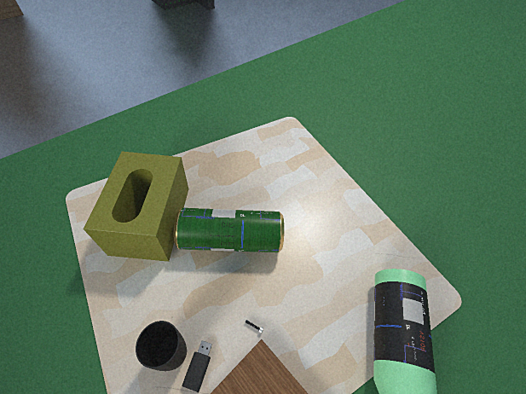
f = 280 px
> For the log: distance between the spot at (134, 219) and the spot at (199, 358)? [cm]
16.4 centimetres
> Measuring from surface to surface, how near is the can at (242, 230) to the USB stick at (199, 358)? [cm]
10.0 centimetres
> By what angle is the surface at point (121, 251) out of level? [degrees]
90 degrees
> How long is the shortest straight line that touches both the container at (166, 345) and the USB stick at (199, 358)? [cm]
0.7 centimetres
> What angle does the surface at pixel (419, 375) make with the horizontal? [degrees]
3 degrees
